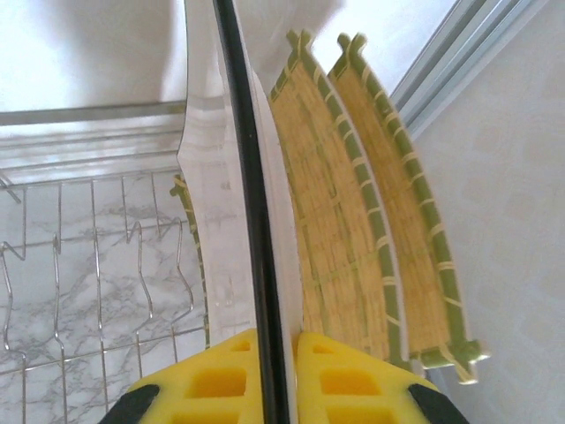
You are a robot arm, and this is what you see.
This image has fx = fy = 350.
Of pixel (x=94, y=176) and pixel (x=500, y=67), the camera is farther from pixel (x=94, y=176).
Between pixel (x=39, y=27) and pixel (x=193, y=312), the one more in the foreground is pixel (x=39, y=27).
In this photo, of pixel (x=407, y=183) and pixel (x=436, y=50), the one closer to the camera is pixel (x=407, y=183).
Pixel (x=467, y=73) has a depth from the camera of 31.4 cm.
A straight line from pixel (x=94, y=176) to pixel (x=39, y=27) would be 18.4 cm long.
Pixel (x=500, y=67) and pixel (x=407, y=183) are 16.9 cm apart.
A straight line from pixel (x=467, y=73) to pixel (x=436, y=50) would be 3.5 cm long.
